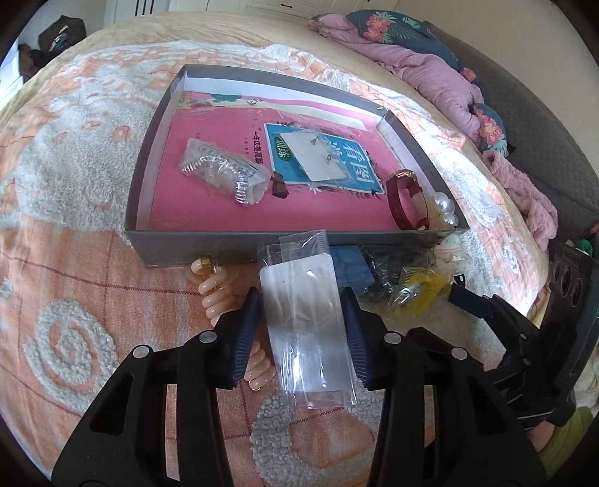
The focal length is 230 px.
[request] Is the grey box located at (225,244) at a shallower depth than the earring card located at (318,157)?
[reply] yes
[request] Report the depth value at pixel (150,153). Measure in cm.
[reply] I'd say 12.5 cm.
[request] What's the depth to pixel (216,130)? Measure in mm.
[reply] Approximately 190 mm.
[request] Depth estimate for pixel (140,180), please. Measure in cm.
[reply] The depth is 10.7 cm.
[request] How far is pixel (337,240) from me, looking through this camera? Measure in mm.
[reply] Roughly 138 mm.
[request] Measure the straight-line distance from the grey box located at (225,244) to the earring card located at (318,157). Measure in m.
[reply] It comes to 0.127 m.
